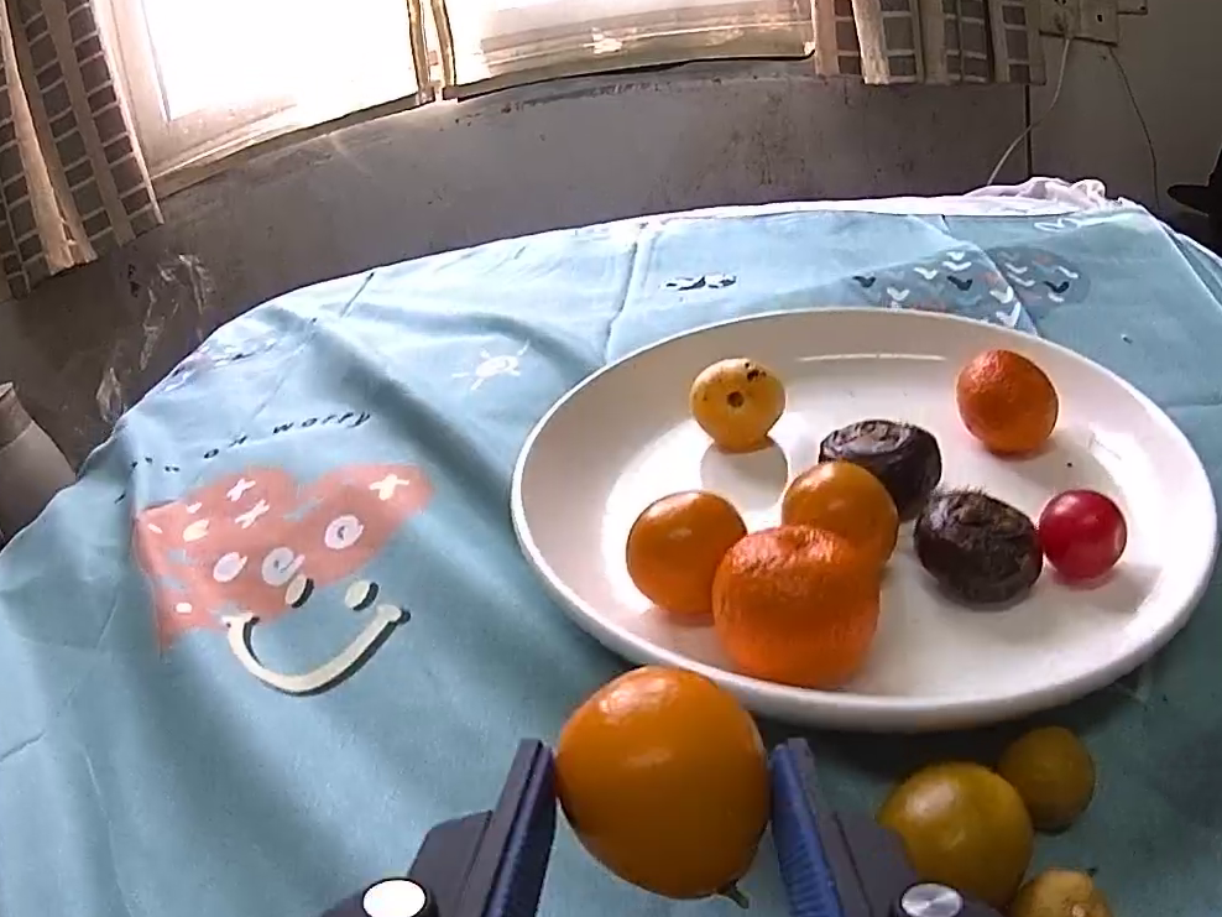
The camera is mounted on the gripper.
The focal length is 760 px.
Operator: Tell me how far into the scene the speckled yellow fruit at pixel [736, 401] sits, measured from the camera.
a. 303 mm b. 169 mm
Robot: a.
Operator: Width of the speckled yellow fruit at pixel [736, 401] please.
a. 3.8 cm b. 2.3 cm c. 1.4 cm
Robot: a.
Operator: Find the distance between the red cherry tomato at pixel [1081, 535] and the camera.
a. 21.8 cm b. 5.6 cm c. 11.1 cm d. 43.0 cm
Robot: a.
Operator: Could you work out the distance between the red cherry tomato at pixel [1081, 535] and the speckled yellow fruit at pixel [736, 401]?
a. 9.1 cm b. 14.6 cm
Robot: b.
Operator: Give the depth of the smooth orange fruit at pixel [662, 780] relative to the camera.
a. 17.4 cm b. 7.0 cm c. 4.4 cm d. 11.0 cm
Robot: d.
